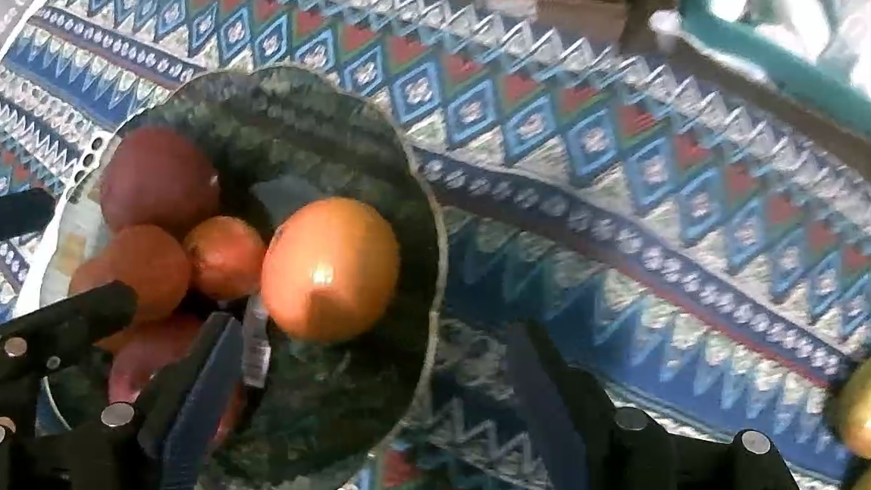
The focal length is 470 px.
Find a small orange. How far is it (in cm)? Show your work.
Location: (330, 267)
Edges: (313, 340), (348, 199)
Size in pixels = √((348 - 313)² + (340 - 199)²) = 145 px
Actual size ≈ 6.3 cm
Distance from the camera = focal length · actual size / size in pixels = 470 · 6.3 / 145 = 20.4 cm
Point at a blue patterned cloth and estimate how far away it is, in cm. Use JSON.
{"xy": [697, 257], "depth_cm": 19.7}
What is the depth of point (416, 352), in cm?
20.9
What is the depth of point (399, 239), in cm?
21.0
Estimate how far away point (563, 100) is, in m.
0.233
